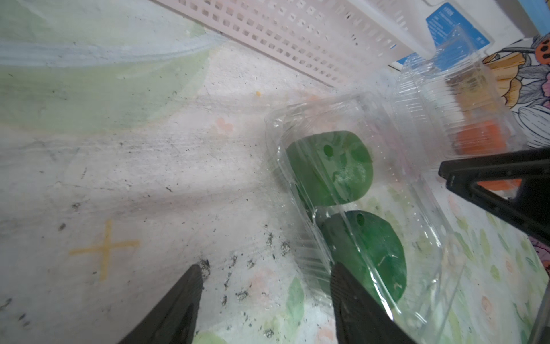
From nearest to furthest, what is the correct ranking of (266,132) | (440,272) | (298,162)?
(298,162)
(266,132)
(440,272)

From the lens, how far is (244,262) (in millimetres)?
146

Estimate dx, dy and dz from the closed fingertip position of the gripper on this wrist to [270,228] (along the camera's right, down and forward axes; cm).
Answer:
(0.1, -0.1, 6.8)

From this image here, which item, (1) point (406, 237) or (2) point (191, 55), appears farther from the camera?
(1) point (406, 237)

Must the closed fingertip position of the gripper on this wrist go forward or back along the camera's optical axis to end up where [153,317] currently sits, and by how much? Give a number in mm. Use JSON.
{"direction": "back", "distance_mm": 31}

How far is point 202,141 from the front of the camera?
16.1cm

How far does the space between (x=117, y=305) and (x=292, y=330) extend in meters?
0.118

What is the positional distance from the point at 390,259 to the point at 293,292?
0.076m

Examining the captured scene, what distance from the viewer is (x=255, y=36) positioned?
0.205m

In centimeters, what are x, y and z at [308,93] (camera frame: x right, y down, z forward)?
(4.9, -8.5, 24.1)

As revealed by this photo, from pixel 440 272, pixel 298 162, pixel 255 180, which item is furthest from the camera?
pixel 440 272

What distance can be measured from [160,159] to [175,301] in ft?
0.324

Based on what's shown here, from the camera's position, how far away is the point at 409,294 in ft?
0.702

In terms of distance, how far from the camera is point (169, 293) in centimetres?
7.4

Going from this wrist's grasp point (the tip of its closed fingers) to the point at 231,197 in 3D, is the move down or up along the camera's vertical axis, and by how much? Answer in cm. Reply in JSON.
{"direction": "up", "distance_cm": 2.7}

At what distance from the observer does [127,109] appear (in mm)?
143

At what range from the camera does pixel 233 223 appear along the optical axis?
15.1 cm

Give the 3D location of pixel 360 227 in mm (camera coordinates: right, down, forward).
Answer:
(66, 41, 138)

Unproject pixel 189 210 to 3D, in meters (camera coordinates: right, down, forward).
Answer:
(-0.058, 0.030, 0.140)

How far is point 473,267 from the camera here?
29.4 cm

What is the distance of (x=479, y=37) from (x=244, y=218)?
1.708ft

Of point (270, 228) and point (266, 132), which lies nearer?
point (270, 228)

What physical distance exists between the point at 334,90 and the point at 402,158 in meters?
0.146

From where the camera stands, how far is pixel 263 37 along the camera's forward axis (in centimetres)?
20.7

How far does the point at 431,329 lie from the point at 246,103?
30.4 cm

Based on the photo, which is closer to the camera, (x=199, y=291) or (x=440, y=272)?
(x=199, y=291)

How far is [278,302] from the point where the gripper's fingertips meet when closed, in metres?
0.071
